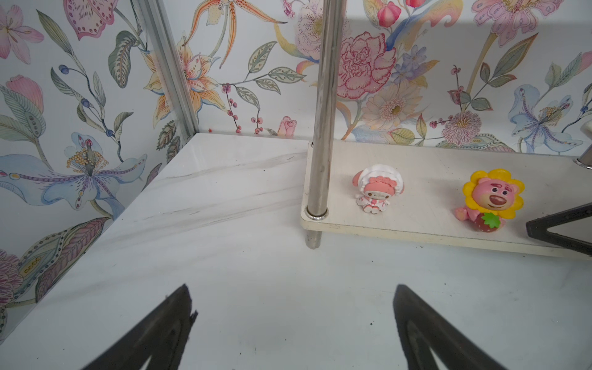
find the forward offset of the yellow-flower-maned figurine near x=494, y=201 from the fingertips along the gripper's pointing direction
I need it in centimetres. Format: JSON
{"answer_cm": 13.6}
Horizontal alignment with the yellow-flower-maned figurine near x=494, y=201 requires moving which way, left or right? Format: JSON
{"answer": "right"}
